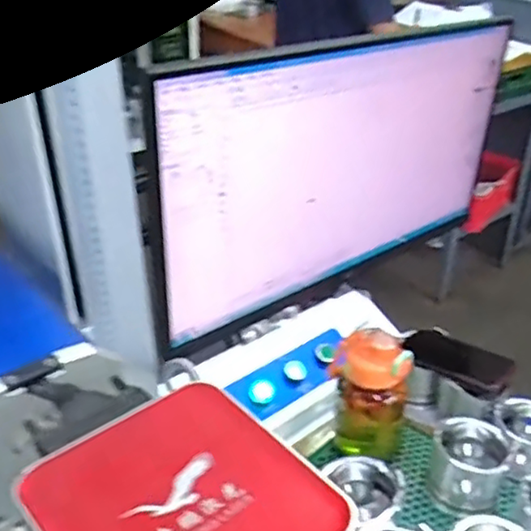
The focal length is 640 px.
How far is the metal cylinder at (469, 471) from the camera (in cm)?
77.1
